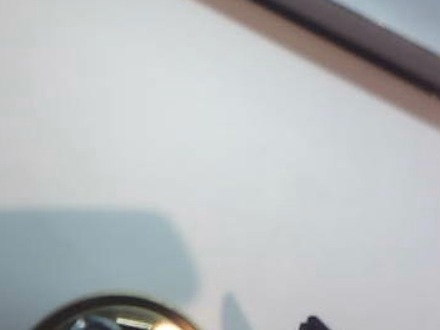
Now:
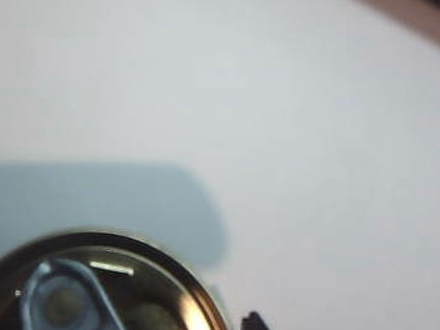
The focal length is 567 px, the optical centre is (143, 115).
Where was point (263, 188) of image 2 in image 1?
[230, 233]
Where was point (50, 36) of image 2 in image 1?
[49, 99]
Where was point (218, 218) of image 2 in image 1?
[190, 259]
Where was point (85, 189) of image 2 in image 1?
[76, 232]
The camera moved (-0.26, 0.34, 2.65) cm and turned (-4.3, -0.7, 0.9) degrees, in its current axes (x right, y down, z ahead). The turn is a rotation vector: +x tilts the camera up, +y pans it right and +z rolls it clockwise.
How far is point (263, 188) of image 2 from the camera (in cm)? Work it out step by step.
Same point in image 1: (230, 233)
Lens distortion: small
Without the rotation = (230, 233) rotated by (4.3, 0.7, -0.9) degrees = (237, 188)
Disparity in x = 237 - 263 = -26 px
Pixels from centre = 237 - 143 = 94 px
Depth = (focal length * move right - pixels from centre * move ahead) / disparity = (567 * (-0.26) - 94 * 2.65) / (-26) = (-147.42 - 249.1) / (-26) = -396.52 / (-26) = 15.3 cm
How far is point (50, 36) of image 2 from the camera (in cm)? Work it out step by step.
Same point in image 1: (49, 99)
Lens distortion: small
Without the rotation = (49, 99) rotated by (4.3, 0.7, -0.9) degrees = (55, 58)
Disparity in y = 58 - 36 = 22 px
Pixels from centre = 58 - 115 = -57 px
Depth = (focal length * move down - pixels from centre * move ahead) / disparity = (567 * 0.34 - (-57) * 2.65) / 22 = (192.78 - (-151.05)) / 22 = 343.83 / 22 = 15.6 cm
